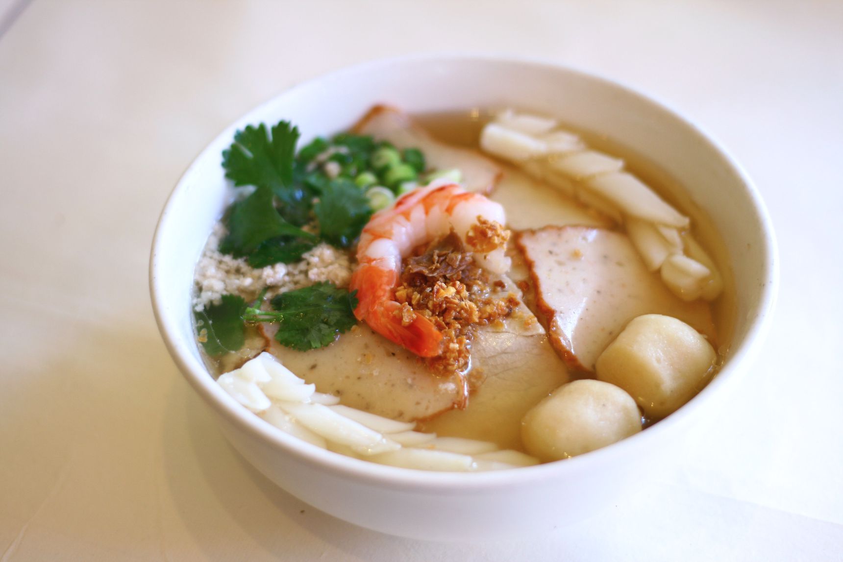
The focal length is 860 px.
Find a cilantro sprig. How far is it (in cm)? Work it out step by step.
Pixel: (287, 311)
Edges: (198, 329), (353, 309)
Size in pixels = √((353 - 198)² + (329 - 309)²) = 156 px
Physical size ≈ 4.5 cm
Depth = focal length · physical size / size in pixels = 860 · 4.5 / 156 = 24.8 cm
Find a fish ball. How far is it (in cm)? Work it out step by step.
Pixel: (657, 362)
Edges: (597, 362), (713, 363)
Size in pixels = √((713 - 597)² + (363 - 362)²) = 116 px
Physical size ≈ 3.1 cm
Depth = focal length · physical size / size in pixels = 860 · 3.1 / 116 = 23.0 cm
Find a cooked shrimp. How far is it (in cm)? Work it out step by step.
Pixel: (400, 243)
Edges: (373, 329), (457, 185)
Size in pixels = √((457 - 373)² + (329 - 185)²) = 167 px
Physical size ≈ 4.9 cm
Depth = focal length · physical size / size in pixels = 860 · 4.9 / 167 = 25.2 cm
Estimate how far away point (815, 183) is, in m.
0.319
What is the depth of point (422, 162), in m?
0.309
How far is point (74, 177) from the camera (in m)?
0.329
